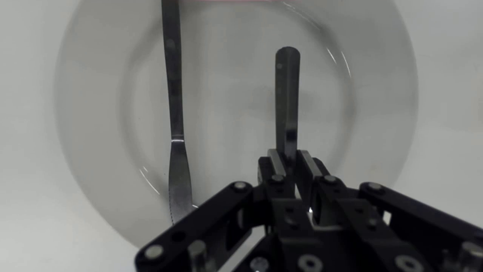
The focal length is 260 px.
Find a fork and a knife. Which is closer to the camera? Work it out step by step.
Fork: at (287, 95), depth ≈ 16.0 cm
Knife: at (174, 90), depth ≈ 18.7 cm
Depths: 16.0 < 18.7
Closer to the camera: fork
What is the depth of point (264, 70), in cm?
20.0
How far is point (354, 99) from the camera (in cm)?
20.1
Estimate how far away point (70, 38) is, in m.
0.181
